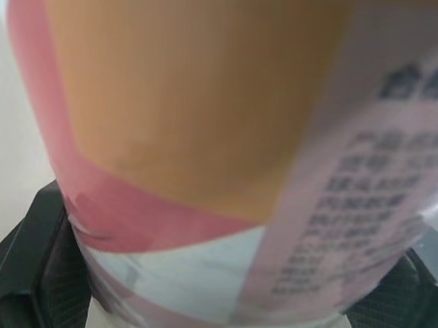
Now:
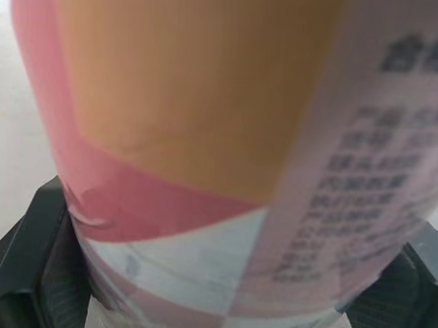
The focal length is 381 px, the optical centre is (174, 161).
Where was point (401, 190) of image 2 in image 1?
moved
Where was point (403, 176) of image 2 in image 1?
moved
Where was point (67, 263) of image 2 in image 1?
on the gripper
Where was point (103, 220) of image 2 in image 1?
moved
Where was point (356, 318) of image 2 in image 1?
on the gripper
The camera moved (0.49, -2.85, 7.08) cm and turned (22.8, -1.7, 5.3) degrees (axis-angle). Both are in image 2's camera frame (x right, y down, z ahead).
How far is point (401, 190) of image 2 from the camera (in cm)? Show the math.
In image 1: it moved, so can't triangulate
Depth by eye ≈ 5.0 cm
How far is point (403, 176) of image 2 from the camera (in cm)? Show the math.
In image 1: it moved, so can't triangulate
Depth by eye ≈ 4.9 cm
